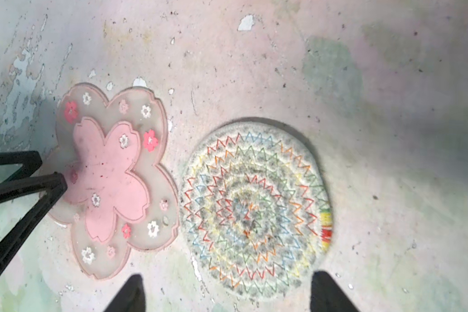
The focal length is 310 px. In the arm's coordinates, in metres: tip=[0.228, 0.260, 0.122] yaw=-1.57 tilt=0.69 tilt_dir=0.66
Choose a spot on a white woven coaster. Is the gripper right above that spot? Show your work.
White woven coaster: pixel (253, 206)
Where the gripper would land: (296, 212)
Gap right in the image ≈ -0.028 m
Gap up in the image ≈ 0.001 m
Image right, in the arm's axes = (cos(yaw), sin(yaw)) = (cos(-1.57), sin(-1.57)) = (0.001, -1.000)
Image up, in the arm's axes = (-sin(yaw), cos(yaw)) = (1.000, 0.001)
Move = gap right × image right + gap up × image up = -0.028 × (0.001, -1.000) + 0.001 × (1.000, 0.001) = (0.001, 0.028) m
New position = tip + move = (0.228, 0.260) + (0.001, 0.028) = (0.229, 0.288) m
Length of the move = √(0.001² + 0.028²) = 0.028 m
Lined up (within 0.02 m)? 0.028 ≥ 0.02, so no
